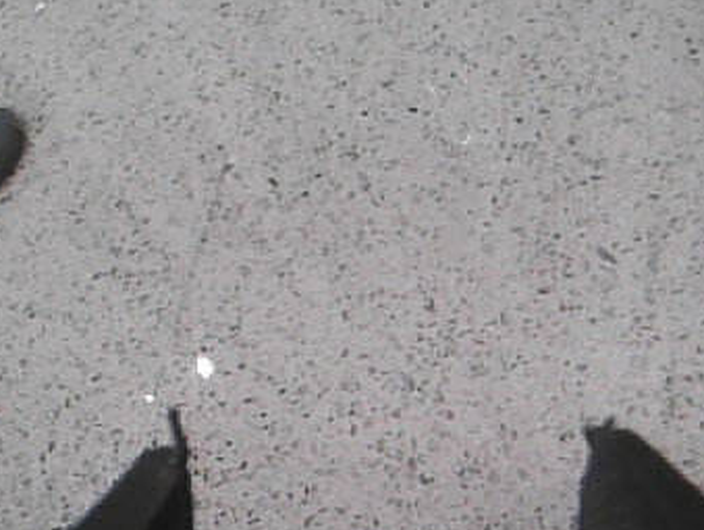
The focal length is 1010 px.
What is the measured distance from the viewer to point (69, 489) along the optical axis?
29.0 cm

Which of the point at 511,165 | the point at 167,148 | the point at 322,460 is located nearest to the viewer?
the point at 322,460

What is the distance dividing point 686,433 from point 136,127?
20.4cm

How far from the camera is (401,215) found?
302mm

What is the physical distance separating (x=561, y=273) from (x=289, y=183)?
0.092 meters

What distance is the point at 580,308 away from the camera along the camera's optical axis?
0.894 ft

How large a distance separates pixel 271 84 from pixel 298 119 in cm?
1.9

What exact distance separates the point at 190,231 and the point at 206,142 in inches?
1.33

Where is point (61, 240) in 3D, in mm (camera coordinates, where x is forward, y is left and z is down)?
(333, 94, -8)

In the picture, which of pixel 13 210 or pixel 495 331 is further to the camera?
pixel 13 210

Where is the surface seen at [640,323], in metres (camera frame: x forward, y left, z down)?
(0.266, -0.076, 0.015)

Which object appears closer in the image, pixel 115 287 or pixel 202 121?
pixel 115 287

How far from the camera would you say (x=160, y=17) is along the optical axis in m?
0.369

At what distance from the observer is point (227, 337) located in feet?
0.981

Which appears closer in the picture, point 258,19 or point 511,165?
point 511,165

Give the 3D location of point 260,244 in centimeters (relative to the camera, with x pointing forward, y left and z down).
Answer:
(31.1, 2.8, -0.6)

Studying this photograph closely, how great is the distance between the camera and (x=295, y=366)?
0.946ft

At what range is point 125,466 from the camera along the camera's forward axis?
0.289m

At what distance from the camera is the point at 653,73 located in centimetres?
30.1

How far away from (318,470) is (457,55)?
14.0 centimetres

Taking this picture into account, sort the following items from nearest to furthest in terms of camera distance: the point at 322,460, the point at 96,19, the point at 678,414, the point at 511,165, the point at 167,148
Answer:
1. the point at 678,414
2. the point at 322,460
3. the point at 511,165
4. the point at 167,148
5. the point at 96,19

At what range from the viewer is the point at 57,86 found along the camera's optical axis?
1.203 feet

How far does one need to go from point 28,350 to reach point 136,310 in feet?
0.117
